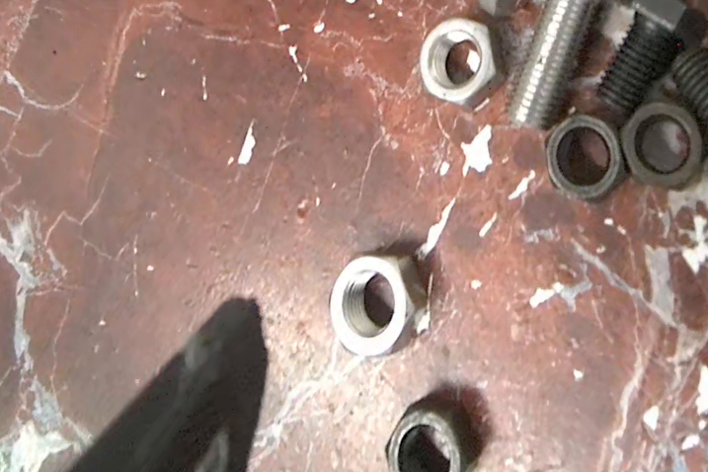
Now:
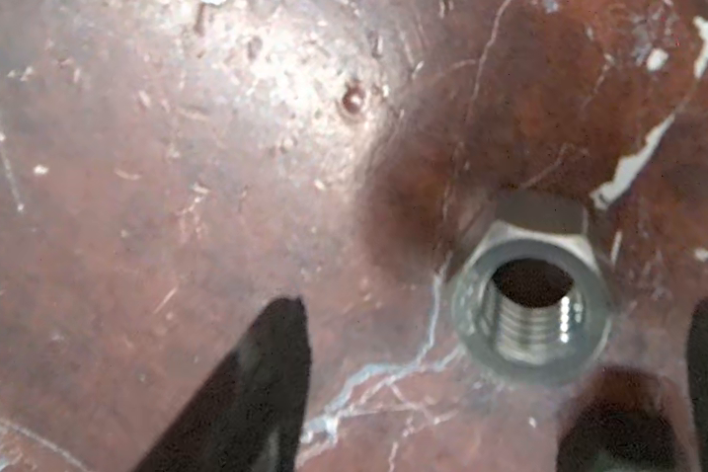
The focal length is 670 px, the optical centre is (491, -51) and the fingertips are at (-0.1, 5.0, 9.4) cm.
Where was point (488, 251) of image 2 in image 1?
[348, 268]
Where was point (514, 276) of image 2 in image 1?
[370, 301]
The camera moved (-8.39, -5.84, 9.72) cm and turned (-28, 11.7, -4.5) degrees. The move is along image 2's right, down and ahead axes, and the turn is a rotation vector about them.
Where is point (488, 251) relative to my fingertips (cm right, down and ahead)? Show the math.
Same point in image 1: (348, 268)
Lens distortion: small
With the camera's turn undone = (348, 268) rotated by (28, -11.7, 4.5) degrees = (204, -90)
Parallax in y = -90 - 251 = -341 px
Pixels from centre = -90 - (-51) = -39 px
Depth = (focal length * move down - pixels from centre * move ahead) / parallax = (670 * (-5.84) - (-39) * 9.72) / (-341) = (-3912.8 - (-379.08)) / (-341) = -3533.72 / (-341) = 10.4 cm
Right of the camera: about 0.0 cm
Down from the camera: about 4.4 cm
Offset = (right, down, depth) - fingertips = (0.0, 4.4, 10.4) - (-0.1, 5.0, 9.4) = (0.1, -0.6, 1.0) cm
Would closing now pinch that exact spot? maybe
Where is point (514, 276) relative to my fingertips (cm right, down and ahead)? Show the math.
Same point in image 1: (370, 301)
Lens distortion: small
With the camera's turn undone = (370, 301) rotated by (28, -11.7, 4.5) degrees = (229, -61)
Parallax in y = -61 - 276 = -337 px
Pixels from centre = -61 - (-51) = -10 px
Depth = (focal length * move down - pixels from centre * move ahead) / parallax = (670 * (-5.84) - (-10) * 9.72) / (-337) = (-3912.8 - (-97.2)) / (-337) = -3815.6 / (-337) = 11.3 cm
Right of the camera: about 0.4 cm
Down from the camera: about 5.2 cm
Offset = (right, down, depth) - fingertips = (0.4, 5.2, 11.3) - (-0.1, 5.0, 9.4) = (0.5, 0.2, 1.9) cm
Would closing now pinch that exact spot? no
